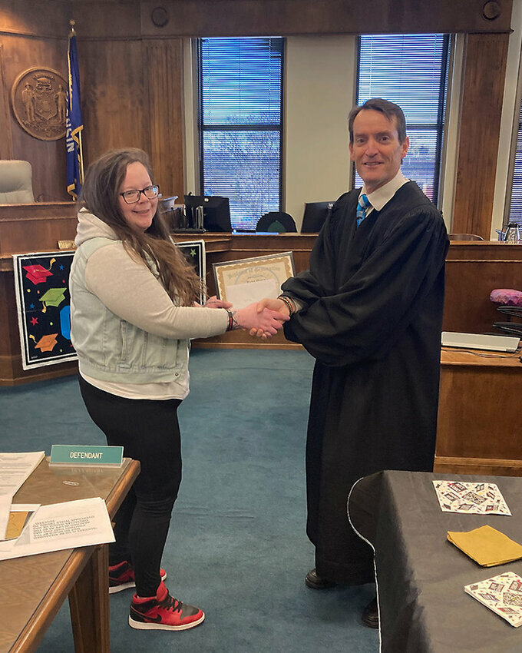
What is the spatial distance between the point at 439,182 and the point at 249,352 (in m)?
3.29

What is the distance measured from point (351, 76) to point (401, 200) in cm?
545

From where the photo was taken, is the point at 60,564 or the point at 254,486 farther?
the point at 254,486

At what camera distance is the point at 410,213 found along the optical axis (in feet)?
5.64

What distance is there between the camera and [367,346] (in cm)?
175

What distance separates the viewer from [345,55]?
6.58 metres

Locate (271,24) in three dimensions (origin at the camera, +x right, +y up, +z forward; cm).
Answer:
(11, 317, 626)

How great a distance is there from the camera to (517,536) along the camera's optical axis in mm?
1218

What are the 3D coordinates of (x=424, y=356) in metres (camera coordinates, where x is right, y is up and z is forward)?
(0.50, -0.09, 1.83)

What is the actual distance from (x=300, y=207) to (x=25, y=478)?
19.9 feet

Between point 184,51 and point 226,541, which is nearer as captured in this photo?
point 226,541

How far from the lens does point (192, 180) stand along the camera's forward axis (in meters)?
7.05

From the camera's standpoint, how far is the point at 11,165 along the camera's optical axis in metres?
5.07

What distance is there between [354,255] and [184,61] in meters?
5.62

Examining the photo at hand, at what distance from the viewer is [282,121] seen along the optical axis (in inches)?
270

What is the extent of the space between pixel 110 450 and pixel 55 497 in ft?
0.62

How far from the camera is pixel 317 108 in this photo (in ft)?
22.1

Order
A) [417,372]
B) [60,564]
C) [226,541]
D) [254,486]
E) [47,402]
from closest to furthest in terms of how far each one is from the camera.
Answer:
1. [60,564]
2. [417,372]
3. [226,541]
4. [254,486]
5. [47,402]

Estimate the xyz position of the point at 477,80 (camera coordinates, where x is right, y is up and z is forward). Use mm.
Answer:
(2270, 2575, 6219)

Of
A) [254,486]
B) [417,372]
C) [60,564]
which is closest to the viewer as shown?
[60,564]

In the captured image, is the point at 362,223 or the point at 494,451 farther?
the point at 494,451

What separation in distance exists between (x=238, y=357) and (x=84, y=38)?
13.0ft

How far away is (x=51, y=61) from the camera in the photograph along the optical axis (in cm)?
627
